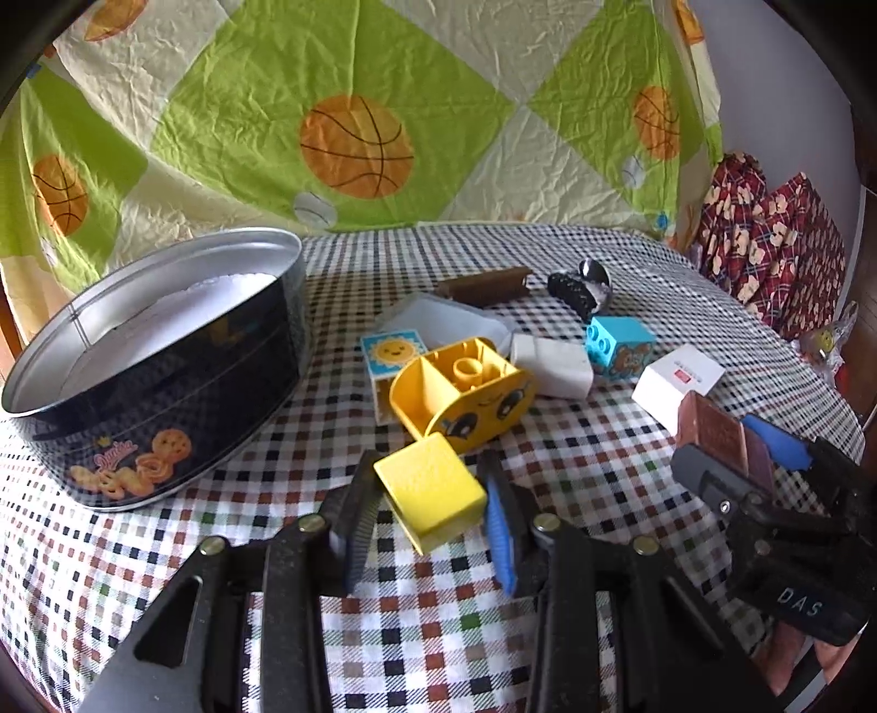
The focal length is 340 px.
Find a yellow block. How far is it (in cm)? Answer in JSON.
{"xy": [431, 491], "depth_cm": 9.5}
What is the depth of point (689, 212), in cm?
53.9
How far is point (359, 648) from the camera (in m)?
0.085
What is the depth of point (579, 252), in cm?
42.4
